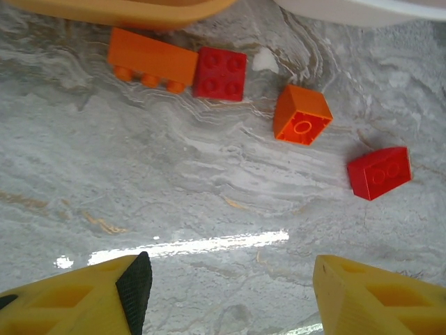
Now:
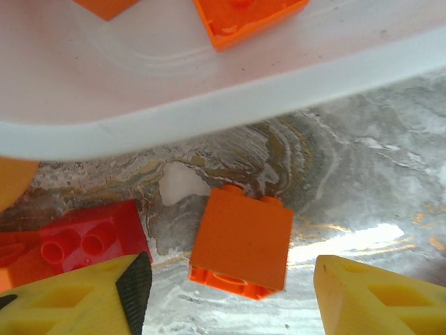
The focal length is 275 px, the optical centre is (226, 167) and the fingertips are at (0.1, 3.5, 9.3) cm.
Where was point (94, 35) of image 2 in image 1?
out of view
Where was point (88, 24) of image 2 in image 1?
out of view
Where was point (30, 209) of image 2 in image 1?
[170, 41]
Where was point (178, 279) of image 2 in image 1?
[243, 117]
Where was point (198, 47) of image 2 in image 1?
out of view
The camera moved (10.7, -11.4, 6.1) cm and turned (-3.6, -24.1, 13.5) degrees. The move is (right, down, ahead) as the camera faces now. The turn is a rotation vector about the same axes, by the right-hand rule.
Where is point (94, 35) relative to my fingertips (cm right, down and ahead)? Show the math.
Same point in image 1: out of view, so can't triangulate
Depth by eye: about 9.4 cm
Right of the camera = (x - centre x) * depth / focal length = (94 - 226) * 9.4 / 275 = -4.5 cm
Down from the camera = (y - centre y) * depth / focal length = (35 - 167) * 9.4 / 275 = -4.5 cm
From the fingertips = (right, down, depth) - fingertips = (-4.5, -4.5, 9.4) - (0.1, 3.5, 9.3) = (-4.6, -8.0, 0.1) cm
Between the fingers? no
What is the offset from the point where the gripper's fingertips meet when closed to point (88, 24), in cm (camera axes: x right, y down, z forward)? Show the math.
Same point in image 1: out of view, so can't triangulate
Depth by eye: about 9.3 cm
Right of the camera = (x - centre x) * depth / focal length = (88 - 226) * 9.3 / 275 = -4.7 cm
Down from the camera = (y - centre y) * depth / focal length = (24 - 167) * 9.3 / 275 = -4.8 cm
From the fingertips = (right, down, depth) - fingertips = (-4.7, -4.8, 9.3) - (0.1, 3.5, 9.3) = (-4.8, -8.3, 0.0) cm
Between the fingers? no
